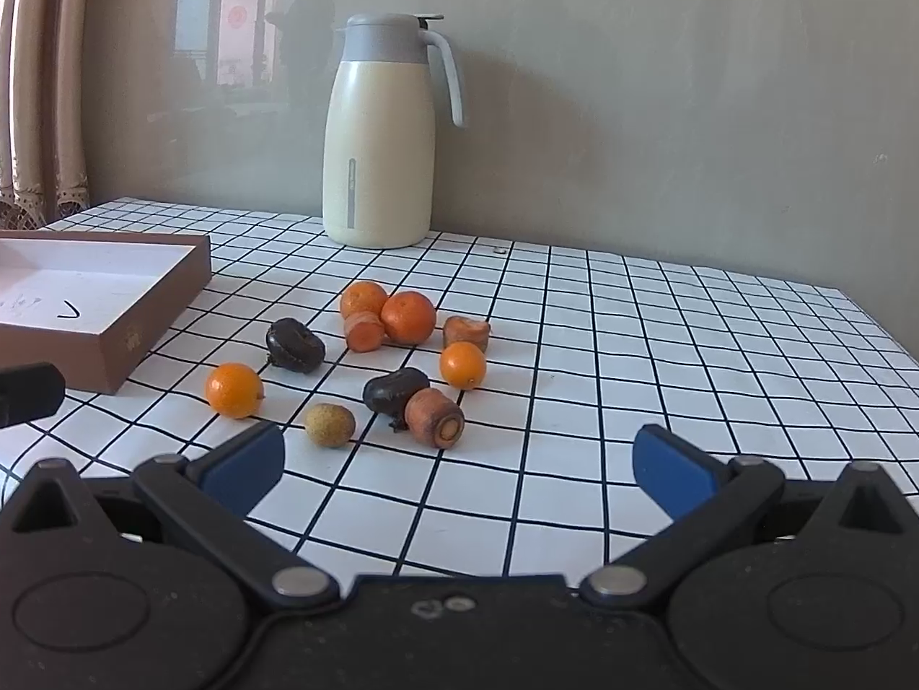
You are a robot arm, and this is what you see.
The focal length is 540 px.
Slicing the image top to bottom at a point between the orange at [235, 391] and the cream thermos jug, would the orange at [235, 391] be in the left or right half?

Left.

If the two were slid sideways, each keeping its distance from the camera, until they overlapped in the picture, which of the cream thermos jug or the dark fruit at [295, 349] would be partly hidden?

The cream thermos jug.

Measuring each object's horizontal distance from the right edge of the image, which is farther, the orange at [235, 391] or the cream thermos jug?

The orange.

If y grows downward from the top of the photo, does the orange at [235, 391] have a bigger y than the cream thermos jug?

Yes.

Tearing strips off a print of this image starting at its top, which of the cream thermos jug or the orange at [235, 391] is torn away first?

The cream thermos jug.

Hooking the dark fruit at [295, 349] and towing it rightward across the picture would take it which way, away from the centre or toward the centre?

Toward the centre.

